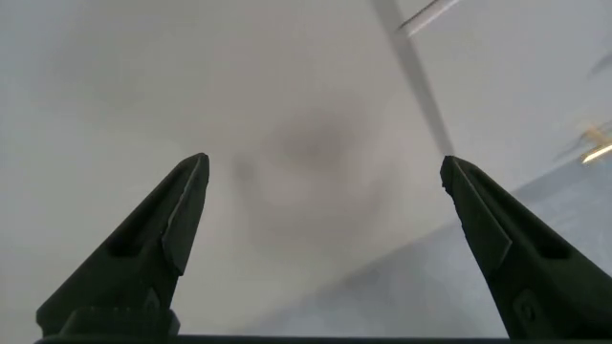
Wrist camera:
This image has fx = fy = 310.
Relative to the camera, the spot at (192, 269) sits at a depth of 0.24 meters.
